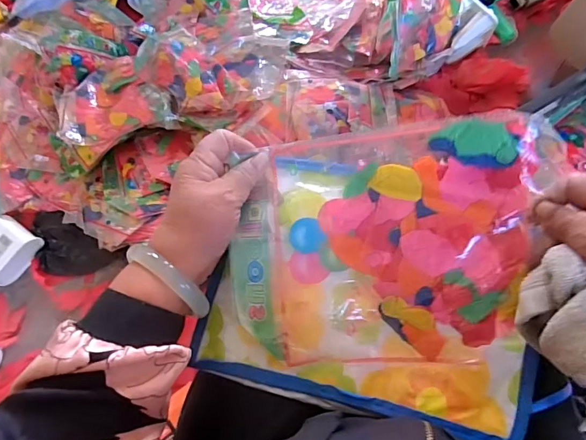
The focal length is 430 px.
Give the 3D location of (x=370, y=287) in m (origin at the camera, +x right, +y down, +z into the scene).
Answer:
(0.061, 0.053, 0.338)

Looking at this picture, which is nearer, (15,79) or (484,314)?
(484,314)

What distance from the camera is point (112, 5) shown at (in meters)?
0.988

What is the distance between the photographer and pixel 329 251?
339mm

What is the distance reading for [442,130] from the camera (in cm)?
30.1

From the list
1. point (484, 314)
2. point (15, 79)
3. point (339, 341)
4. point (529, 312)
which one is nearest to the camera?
point (529, 312)

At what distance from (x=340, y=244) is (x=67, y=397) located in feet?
0.709

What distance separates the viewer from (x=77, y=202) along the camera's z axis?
33.68 inches

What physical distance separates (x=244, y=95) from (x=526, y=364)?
69.6 cm

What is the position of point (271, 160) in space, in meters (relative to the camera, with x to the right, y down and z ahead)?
(-0.017, -0.049, 0.356)

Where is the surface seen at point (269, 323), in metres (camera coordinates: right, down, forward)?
(-0.018, 0.079, 0.332)

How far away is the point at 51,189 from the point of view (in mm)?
876

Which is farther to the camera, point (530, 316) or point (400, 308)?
point (400, 308)

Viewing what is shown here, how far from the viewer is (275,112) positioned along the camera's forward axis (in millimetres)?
828

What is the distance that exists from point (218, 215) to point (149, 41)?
0.698 m

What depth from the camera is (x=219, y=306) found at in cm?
36.0

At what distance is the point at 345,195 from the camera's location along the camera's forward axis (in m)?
0.345

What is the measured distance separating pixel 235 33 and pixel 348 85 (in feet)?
0.938

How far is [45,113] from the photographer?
2.943ft

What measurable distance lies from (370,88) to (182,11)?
50.8cm

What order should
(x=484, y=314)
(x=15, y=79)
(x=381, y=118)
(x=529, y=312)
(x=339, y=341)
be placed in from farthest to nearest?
1. (x=15, y=79)
2. (x=381, y=118)
3. (x=339, y=341)
4. (x=484, y=314)
5. (x=529, y=312)

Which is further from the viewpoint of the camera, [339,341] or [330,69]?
[330,69]

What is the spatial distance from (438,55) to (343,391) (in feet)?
2.569
